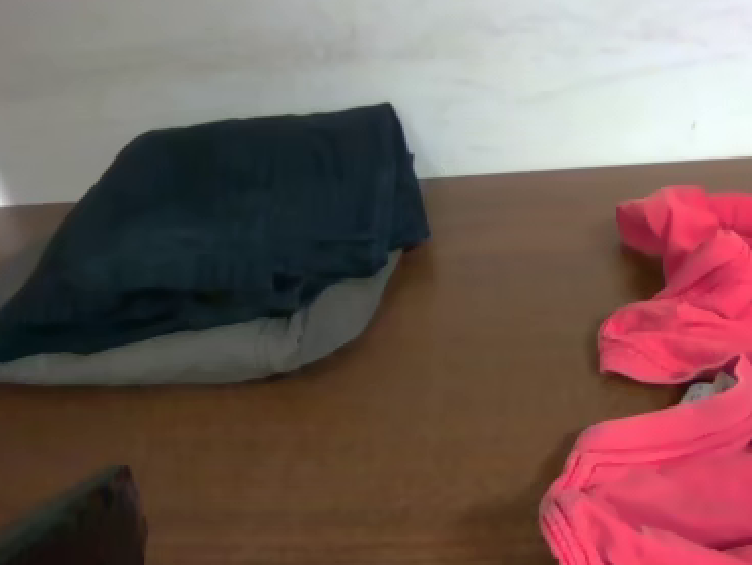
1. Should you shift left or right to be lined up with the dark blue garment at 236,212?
left
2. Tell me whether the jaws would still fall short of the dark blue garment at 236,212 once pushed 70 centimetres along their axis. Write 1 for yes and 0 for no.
0
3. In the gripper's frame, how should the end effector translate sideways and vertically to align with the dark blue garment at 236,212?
16.5 centimetres left, 10.1 centimetres down
